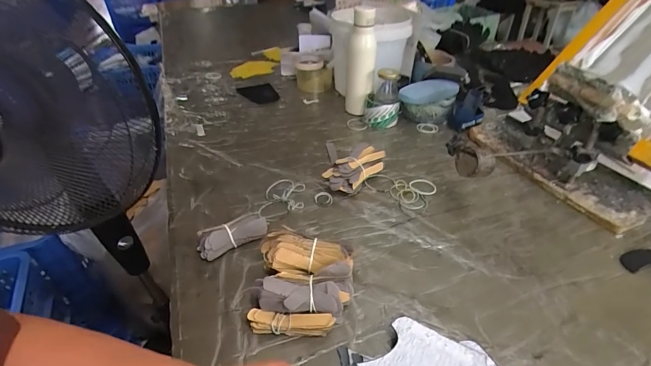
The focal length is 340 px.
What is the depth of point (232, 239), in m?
0.490
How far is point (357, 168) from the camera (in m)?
0.604
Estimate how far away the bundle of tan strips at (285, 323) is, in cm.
39.8
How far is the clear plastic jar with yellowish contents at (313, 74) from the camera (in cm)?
98.9
